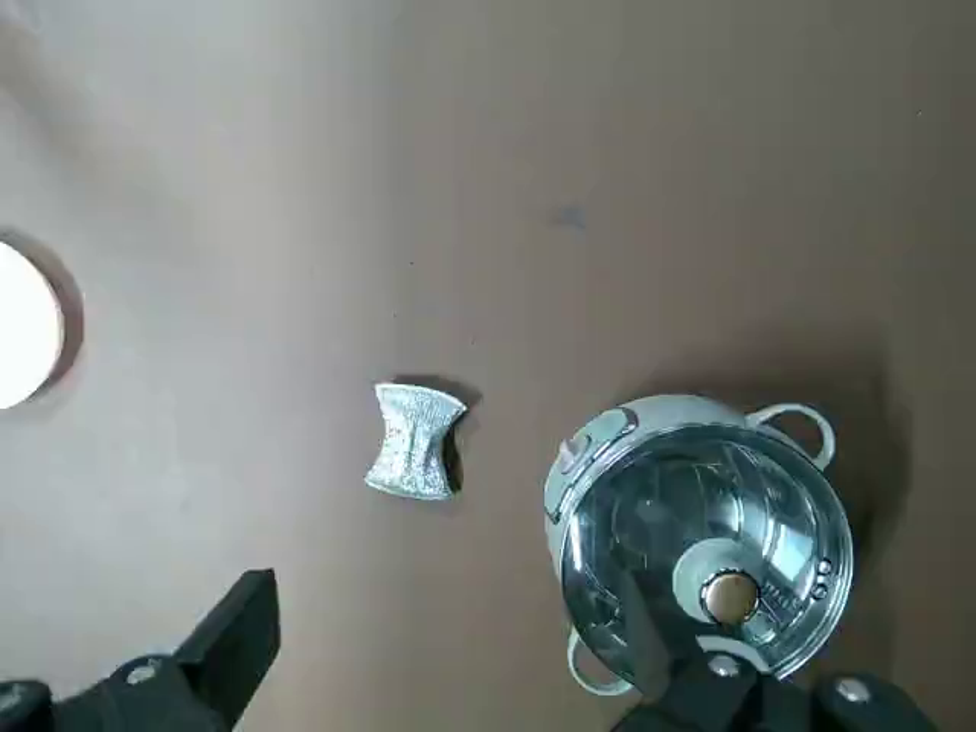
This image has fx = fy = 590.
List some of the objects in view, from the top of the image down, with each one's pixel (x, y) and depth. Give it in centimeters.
white round plate: [31, 317]; 61.6 cm
silver sponge: [417, 418]; 59.9 cm
white cooking pot: [795, 545]; 50.0 cm
clear glass lid: [603, 566]; 56.2 cm

